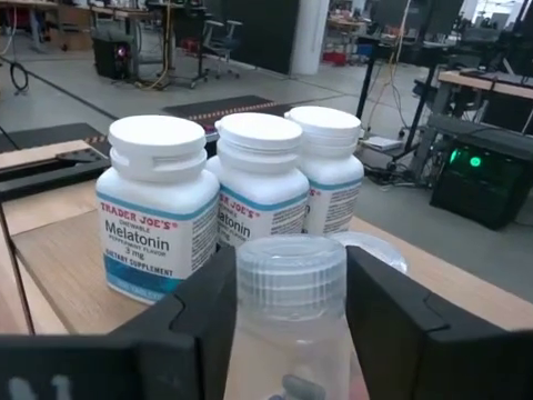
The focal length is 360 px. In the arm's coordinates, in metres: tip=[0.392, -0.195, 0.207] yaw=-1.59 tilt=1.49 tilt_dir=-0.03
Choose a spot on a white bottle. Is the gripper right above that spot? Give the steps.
White bottle: pixel (157, 188)
Spot straight below the gripper: (285, 263)
Offset right in the picture ≈ -0.049 m
Offset up in the picture ≈ 0.041 m
Picture right, in the arm's axes = (cos(yaw), sin(yaw)) = (cos(-1.59), sin(-1.59)) = (-0.019, -1.000)
Picture up, in the arm's axes = (-sin(yaw), cos(yaw)) = (1.000, -0.019)
Move = offset right × picture right + offset up × picture up = -0.049 × (-0.019, -1.000) + 0.041 × (1.000, -0.019) = (0.042, 0.048) m
New position = tip + move = (0.392, -0.195) + (0.042, 0.048) = (0.434, -0.147) m
Distance to move = √(0.042² + 0.048²) = 0.064 m
Lined up (within 0.02 m)? 0.064 ≥ 0.02, so no
